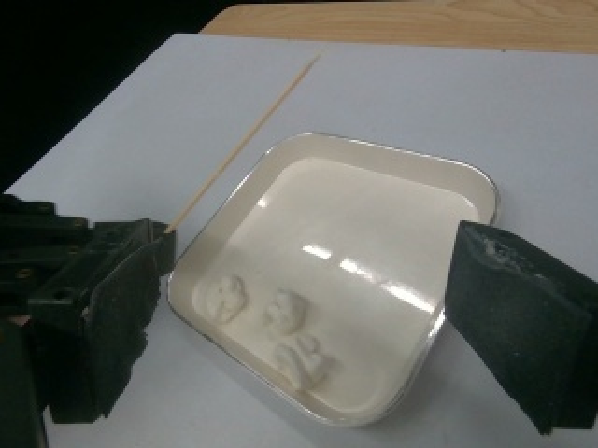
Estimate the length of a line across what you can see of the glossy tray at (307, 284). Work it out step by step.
Physical span ≈ 15.0 cm
Edge pixels: (258, 375), (407, 152)
Apparent span = √((407 − 258)² + (375 − 152)²) = 268 px
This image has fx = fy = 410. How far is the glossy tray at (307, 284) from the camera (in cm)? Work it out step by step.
Distance from the camera = focal length × physical span / apparent span = 410 × 15.0 / 268 = 22.9 cm
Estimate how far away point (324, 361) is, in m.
0.199
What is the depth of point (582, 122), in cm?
22.4
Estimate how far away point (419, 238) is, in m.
0.218
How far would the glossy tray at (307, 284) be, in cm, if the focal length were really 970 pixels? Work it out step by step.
Distance from the camera = focal length × physical span / apparent span = 970 × 15.0 / 268 = 54.3 cm
